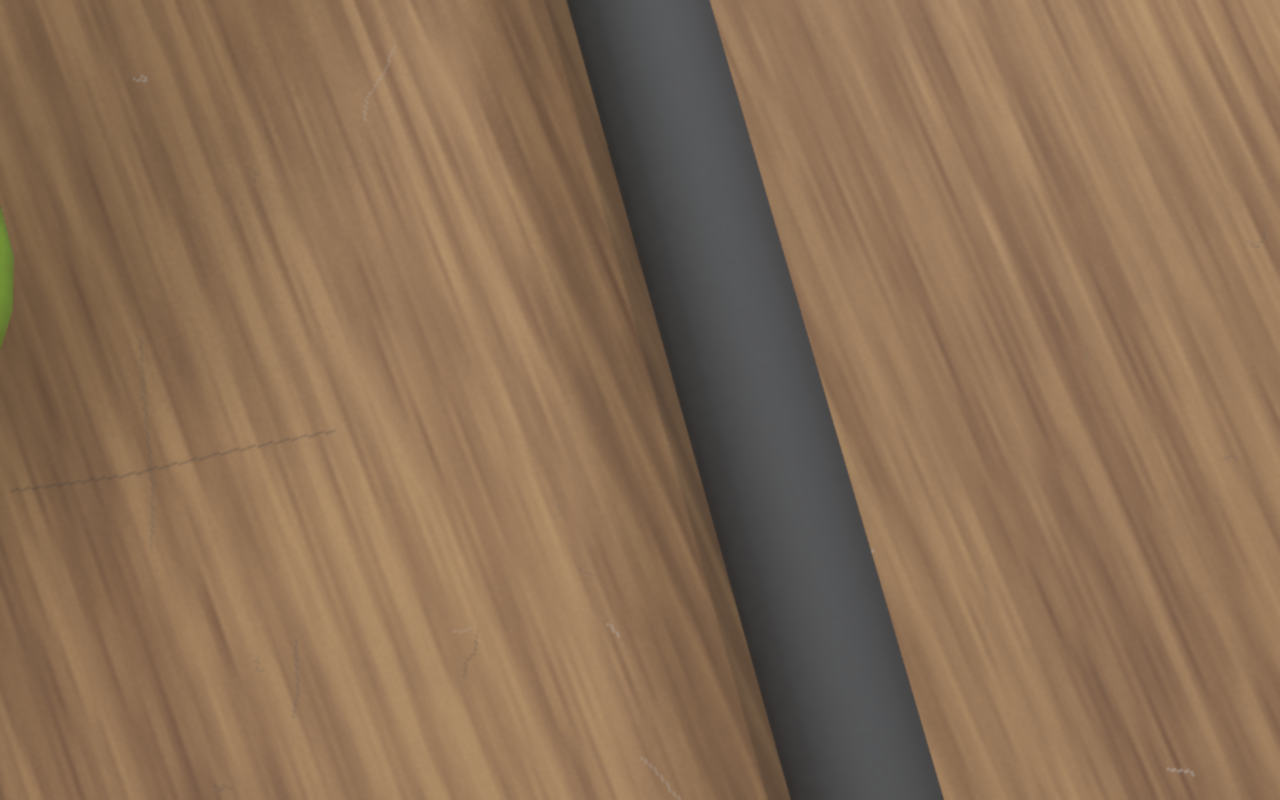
If you stretched a string from point <724, 354> straight to point <706, 32>, how long would it be? Answer: around 0.061 m
How far away does point <921, 785> sit from the point where this was shot? Answer: around 0.532 m
please estimate depth for point <422, 377> Answer: around 0.573 m
What's the length of the vector from point <921, 785> to point <422, 377>? Answer: around 0.117 m
